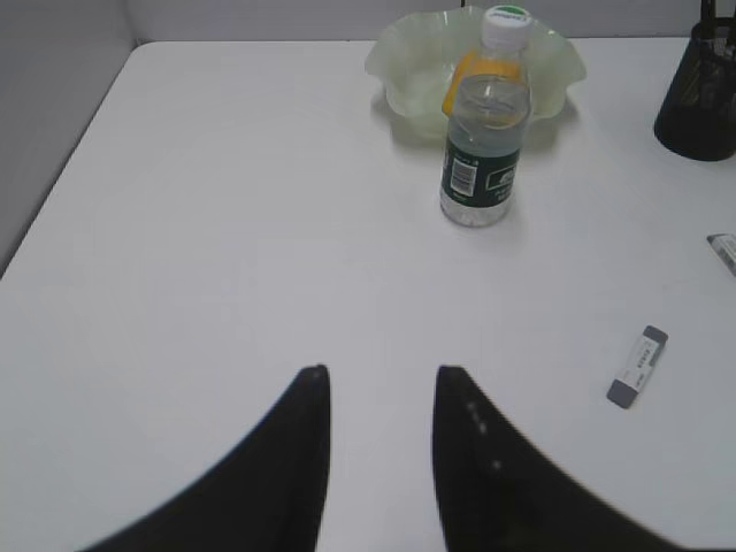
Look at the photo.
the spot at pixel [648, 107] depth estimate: 23.0 inches
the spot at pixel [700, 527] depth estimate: 12.6 inches
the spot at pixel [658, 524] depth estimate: 12.7 inches
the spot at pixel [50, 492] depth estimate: 13.3 inches
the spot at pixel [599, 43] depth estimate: 26.4 inches
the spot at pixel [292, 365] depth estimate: 15.4 inches
